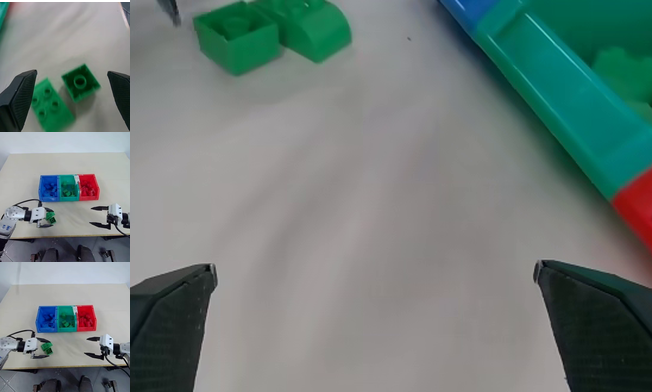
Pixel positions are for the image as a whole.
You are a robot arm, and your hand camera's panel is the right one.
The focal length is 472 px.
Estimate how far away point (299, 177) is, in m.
0.210
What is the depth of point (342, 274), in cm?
18.1
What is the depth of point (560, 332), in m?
0.094
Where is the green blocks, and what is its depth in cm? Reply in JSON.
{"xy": [268, 28], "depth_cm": 24.3}
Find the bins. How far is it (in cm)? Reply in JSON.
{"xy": [601, 98], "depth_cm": 18.9}
